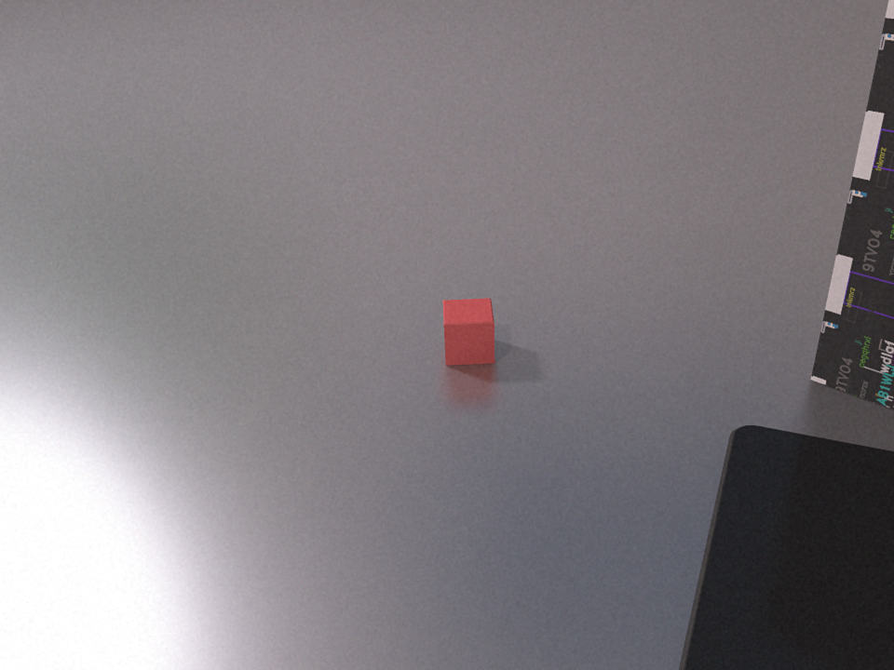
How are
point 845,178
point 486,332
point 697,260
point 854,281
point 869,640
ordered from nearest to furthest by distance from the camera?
point 869,640 → point 854,281 → point 486,332 → point 697,260 → point 845,178

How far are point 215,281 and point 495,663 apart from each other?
32.0cm

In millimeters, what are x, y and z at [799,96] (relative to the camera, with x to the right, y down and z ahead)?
(313, -212, 806)

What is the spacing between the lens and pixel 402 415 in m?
0.419

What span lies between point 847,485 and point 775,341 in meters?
0.121

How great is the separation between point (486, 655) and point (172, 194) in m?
0.467

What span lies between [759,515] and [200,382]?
0.872ft

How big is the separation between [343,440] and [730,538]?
0.554 ft

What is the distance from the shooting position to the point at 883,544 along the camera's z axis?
1.074ft

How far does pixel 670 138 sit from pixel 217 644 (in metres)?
0.555

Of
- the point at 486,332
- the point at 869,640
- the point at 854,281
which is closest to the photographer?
the point at 869,640

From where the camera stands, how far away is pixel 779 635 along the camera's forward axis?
0.967ft

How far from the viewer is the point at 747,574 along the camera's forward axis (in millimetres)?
318

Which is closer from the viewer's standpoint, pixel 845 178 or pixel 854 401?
pixel 854 401

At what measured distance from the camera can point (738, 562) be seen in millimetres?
323

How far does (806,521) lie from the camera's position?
13.34 inches

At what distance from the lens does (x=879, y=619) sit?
0.299 m

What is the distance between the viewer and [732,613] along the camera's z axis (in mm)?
303

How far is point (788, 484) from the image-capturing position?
0.357m

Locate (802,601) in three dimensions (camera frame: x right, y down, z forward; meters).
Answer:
(0.120, 0.090, 0.306)

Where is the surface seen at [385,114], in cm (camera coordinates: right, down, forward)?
(-5.5, -19.5, 80.4)

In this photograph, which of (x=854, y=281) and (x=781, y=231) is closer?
(x=854, y=281)
